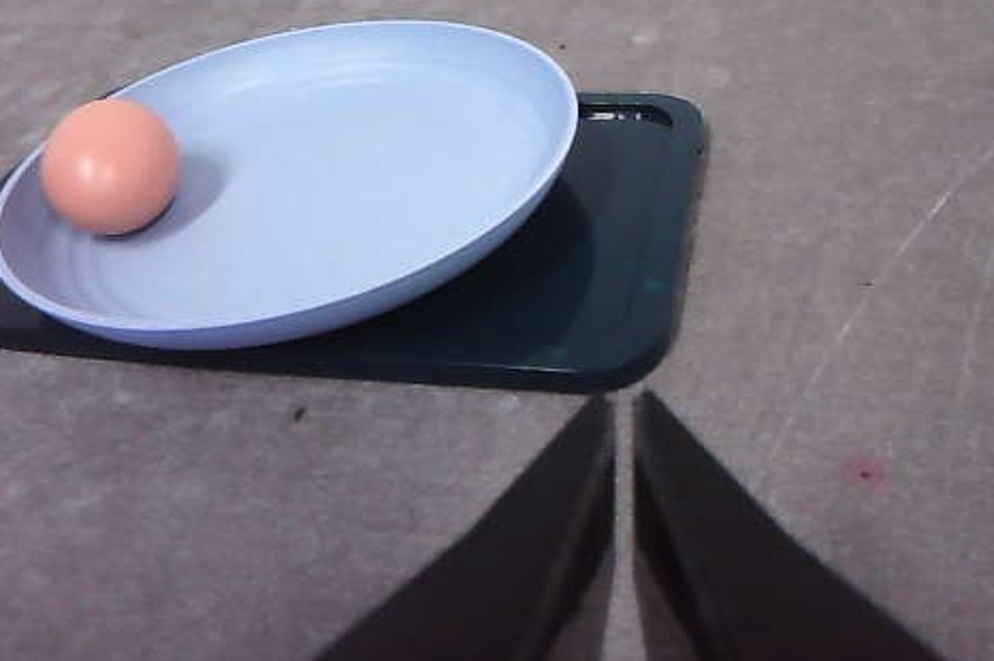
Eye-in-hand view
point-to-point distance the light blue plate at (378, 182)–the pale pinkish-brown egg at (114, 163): 9 cm
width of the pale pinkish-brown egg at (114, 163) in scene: 5 cm
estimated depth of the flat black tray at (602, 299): 30 cm
